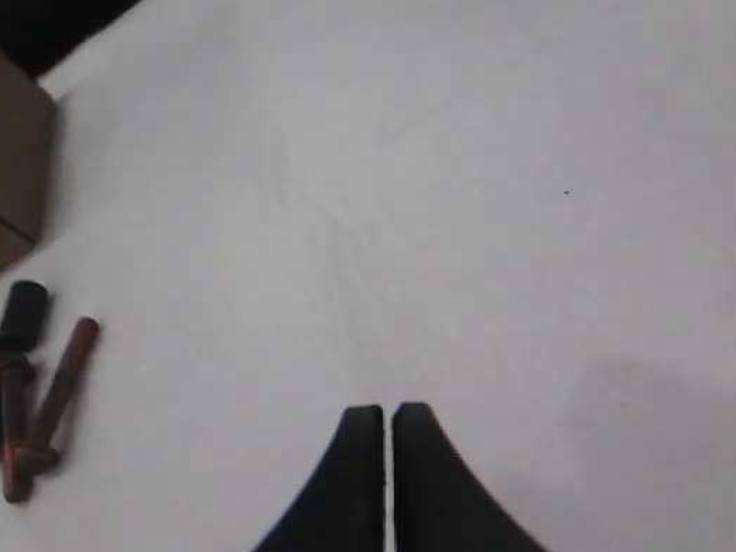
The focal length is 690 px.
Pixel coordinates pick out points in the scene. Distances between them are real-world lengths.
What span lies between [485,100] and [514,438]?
15.3cm

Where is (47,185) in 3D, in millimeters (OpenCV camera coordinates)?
(-209, -59, 461)

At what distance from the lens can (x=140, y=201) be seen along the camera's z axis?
39.4 cm

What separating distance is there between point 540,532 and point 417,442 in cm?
10.9

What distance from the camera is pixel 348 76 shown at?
0.362 m

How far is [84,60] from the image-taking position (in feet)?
1.773

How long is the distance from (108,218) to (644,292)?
301 mm

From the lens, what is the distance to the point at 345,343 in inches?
10.52

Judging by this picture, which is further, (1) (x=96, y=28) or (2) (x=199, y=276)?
(1) (x=96, y=28)

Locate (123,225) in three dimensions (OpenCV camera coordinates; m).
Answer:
(-0.135, -0.028, 0.389)

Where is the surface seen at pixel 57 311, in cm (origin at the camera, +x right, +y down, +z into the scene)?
(-16.5, 1.9, 37.6)

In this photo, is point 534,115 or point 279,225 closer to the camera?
point 534,115

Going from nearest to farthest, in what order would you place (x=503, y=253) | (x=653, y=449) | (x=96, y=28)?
1. (x=653, y=449)
2. (x=503, y=253)
3. (x=96, y=28)

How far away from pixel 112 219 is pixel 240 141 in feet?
0.289

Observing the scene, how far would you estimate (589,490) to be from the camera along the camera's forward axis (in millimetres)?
196

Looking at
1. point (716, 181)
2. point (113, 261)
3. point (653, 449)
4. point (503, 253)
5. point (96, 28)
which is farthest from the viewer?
point (96, 28)

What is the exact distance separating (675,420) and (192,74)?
362mm

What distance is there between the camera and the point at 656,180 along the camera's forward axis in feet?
0.780

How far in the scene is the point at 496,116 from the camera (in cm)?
29.2

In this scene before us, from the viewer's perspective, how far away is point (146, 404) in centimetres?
30.4

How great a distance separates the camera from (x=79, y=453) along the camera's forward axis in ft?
1.015

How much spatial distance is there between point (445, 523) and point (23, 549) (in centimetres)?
27.3

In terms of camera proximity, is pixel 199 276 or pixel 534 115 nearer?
pixel 534 115
